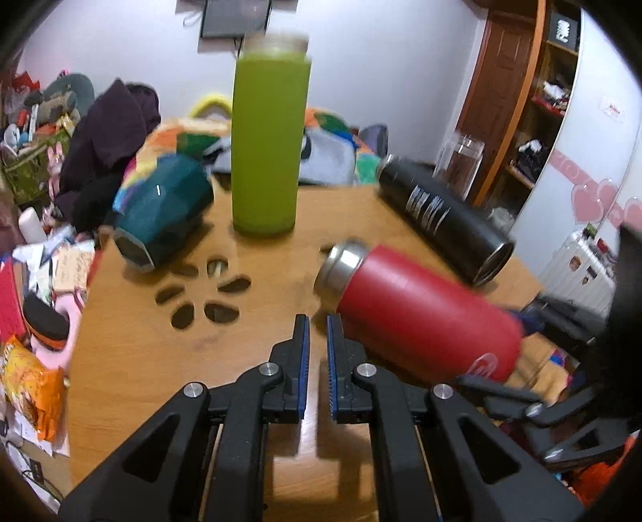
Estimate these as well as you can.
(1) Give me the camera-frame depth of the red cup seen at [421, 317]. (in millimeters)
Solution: I'd estimate 111 mm.
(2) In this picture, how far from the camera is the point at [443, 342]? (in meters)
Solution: 0.106 m.
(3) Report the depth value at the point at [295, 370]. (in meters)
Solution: It's 0.081 m away.
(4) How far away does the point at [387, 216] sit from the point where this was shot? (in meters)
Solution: The depth is 0.298 m.
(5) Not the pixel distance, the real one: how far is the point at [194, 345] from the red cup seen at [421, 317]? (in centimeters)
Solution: Close to 13.7 cm.
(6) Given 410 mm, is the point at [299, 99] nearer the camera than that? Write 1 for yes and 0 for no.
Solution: 1
